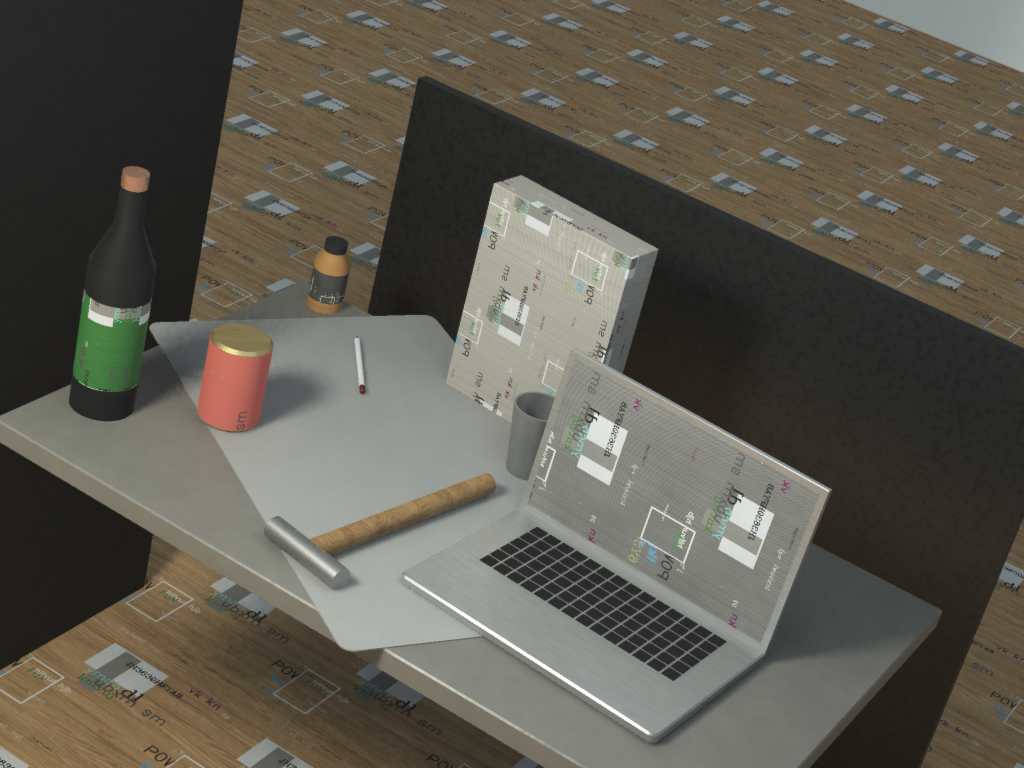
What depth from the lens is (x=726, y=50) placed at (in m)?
6.038

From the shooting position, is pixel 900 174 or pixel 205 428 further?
pixel 900 174

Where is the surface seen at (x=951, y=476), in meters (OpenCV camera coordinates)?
(0.554, 0.117, 2.606)

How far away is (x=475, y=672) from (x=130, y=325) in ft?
1.874

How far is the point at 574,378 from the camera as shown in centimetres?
232.3

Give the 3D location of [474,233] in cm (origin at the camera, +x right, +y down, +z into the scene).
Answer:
(-5.2, -21.0, 287.9)

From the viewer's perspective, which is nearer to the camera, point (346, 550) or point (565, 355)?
point (346, 550)

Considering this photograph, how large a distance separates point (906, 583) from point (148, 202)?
3.660ft

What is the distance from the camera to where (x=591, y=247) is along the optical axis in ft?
7.994

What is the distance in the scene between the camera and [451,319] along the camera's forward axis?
2947mm

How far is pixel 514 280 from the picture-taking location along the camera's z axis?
252.3 centimetres

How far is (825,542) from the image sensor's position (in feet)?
8.969

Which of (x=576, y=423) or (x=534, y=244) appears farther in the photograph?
(x=534, y=244)

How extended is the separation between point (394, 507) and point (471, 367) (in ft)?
1.106

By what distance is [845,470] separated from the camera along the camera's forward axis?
2684 mm

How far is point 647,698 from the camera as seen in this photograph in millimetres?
2135

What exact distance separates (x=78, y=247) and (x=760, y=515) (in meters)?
0.982
